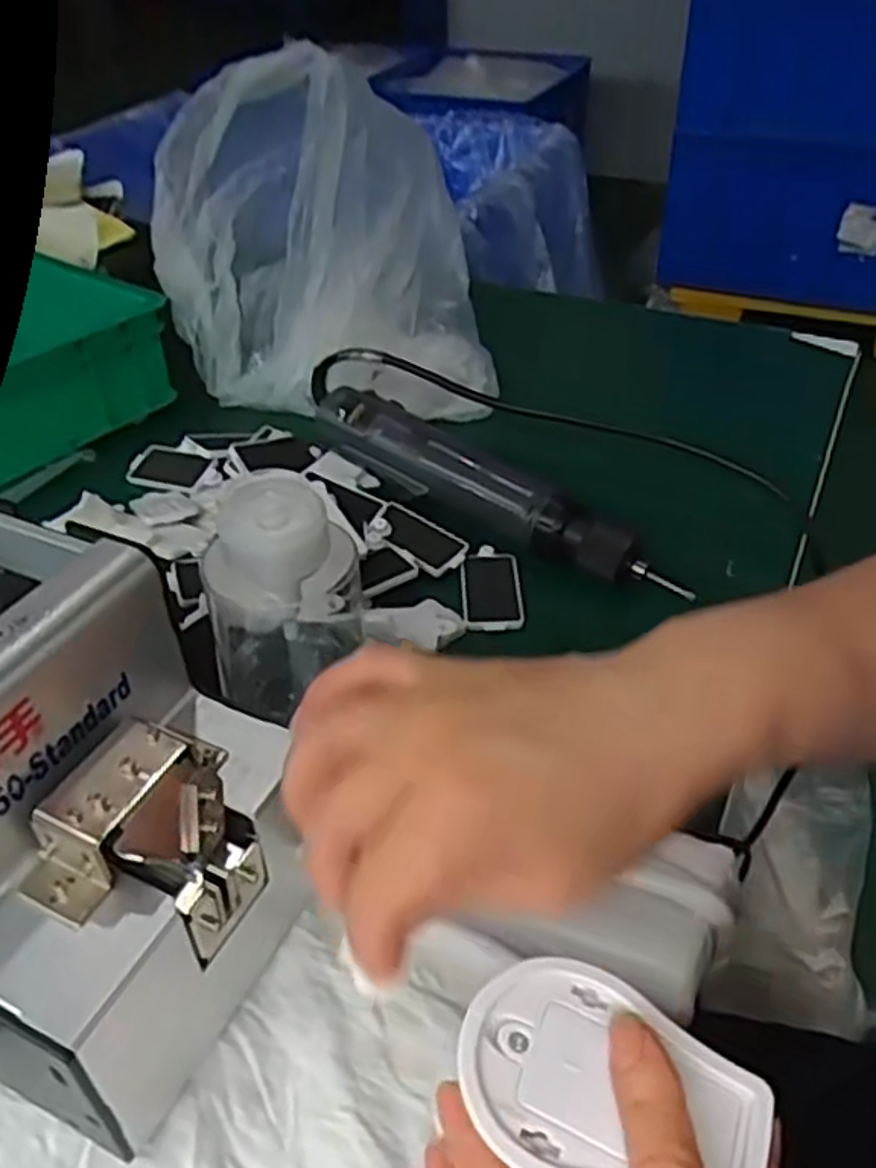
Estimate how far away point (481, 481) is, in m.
0.52
